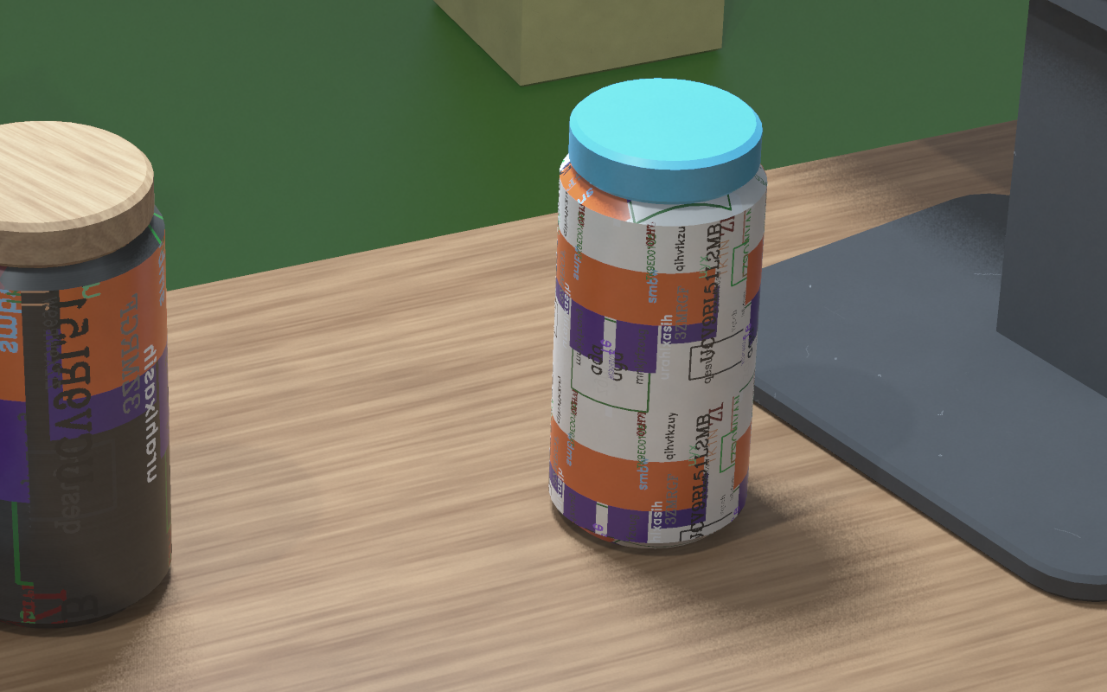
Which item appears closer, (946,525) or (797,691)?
(797,691)

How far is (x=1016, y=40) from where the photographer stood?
3.641 m

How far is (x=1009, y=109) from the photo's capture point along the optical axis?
11.545 feet

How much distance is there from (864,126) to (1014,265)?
2.134 m

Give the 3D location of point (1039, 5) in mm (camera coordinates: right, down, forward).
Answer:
(161, -112, 1308)

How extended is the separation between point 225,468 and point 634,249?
17.7cm

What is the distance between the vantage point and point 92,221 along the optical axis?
115.1 cm

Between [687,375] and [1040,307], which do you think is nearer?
[687,375]

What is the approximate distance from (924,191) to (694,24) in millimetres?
2102

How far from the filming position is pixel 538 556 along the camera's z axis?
126.2cm

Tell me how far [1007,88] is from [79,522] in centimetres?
243.9

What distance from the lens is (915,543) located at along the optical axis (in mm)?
1276

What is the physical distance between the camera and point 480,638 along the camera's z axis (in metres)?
1.222

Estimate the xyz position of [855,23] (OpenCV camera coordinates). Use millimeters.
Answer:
(280, -298, 3661)

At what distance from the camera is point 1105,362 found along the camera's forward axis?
1.334m

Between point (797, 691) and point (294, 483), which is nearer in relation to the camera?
point (797, 691)

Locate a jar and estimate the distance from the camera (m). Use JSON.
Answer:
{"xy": [656, 311], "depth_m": 1.217}

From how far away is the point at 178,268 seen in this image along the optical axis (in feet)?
10.583
